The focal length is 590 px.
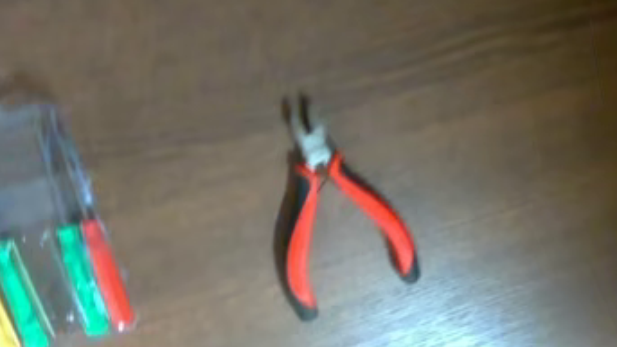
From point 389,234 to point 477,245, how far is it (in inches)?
2.12

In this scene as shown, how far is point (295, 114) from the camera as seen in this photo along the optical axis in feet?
0.971

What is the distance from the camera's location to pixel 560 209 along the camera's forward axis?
32.6 centimetres

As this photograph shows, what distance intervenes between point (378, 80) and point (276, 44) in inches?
2.16

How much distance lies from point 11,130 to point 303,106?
13.6cm

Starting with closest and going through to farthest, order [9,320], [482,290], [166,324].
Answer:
1. [9,320]
2. [166,324]
3. [482,290]

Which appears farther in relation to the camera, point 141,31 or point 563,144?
point 563,144

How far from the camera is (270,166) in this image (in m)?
0.300

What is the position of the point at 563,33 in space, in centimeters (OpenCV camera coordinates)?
(14.0, -7.7, 31.2)

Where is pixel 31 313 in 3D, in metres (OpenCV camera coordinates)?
(-0.131, 0.067, 0.286)

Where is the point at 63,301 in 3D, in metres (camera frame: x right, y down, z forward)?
(-0.119, 0.063, 0.293)

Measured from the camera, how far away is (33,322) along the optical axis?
0.285 m

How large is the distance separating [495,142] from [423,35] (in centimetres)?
7.1

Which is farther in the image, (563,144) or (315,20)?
(563,144)

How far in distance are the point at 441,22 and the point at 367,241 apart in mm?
122

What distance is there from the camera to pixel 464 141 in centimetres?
31.2

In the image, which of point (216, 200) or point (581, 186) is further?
point (581, 186)

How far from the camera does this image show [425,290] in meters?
0.321

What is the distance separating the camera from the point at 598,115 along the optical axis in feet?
1.053

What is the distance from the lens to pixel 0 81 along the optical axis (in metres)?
0.278

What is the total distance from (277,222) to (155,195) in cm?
6.2

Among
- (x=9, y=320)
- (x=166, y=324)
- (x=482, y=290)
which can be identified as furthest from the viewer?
(x=482, y=290)

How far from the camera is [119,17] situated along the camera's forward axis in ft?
0.922
